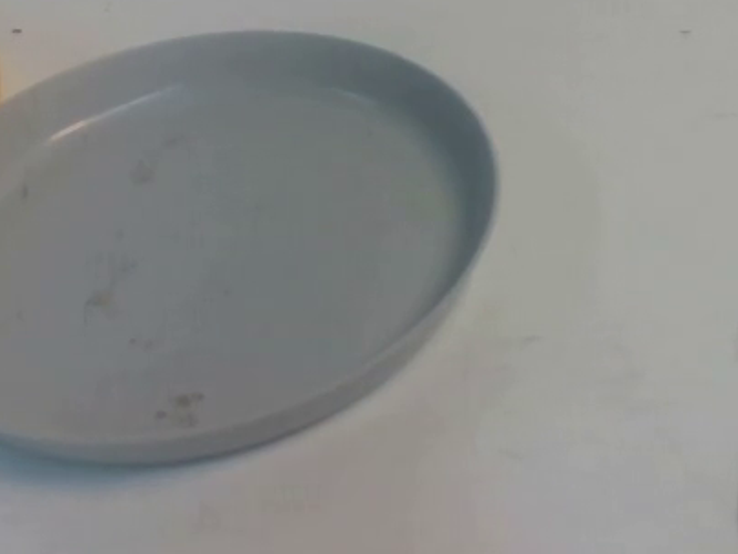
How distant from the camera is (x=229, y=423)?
27.8 centimetres

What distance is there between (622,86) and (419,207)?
0.312 ft

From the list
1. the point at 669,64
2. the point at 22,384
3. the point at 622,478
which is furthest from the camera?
the point at 669,64

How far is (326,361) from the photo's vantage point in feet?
0.990

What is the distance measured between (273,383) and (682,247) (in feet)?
0.415

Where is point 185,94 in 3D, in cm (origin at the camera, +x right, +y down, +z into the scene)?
(-6.7, -6.6, 39.9)

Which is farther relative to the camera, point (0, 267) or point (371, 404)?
point (0, 267)

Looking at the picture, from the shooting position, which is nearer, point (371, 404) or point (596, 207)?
point (371, 404)

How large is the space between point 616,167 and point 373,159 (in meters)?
0.079

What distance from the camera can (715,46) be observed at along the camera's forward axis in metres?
0.394

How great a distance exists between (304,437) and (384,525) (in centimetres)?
3.4

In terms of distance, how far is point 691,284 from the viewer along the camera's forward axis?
31.2cm

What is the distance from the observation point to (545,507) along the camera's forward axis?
10.44 inches

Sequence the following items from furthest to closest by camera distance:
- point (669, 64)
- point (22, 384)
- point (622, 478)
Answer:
point (669, 64) > point (22, 384) > point (622, 478)

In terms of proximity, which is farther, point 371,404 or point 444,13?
point 444,13

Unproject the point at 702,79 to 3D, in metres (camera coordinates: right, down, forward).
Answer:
(0.117, -0.069, 0.381)

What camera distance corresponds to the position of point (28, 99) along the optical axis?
15.24 inches

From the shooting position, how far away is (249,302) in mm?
322

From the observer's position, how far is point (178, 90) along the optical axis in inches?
15.75

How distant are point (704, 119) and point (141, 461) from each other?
21.4cm

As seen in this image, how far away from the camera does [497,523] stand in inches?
10.36

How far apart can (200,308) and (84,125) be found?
0.347ft

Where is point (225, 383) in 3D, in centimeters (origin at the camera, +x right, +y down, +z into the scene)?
(-3.9, 2.9, 30.1)
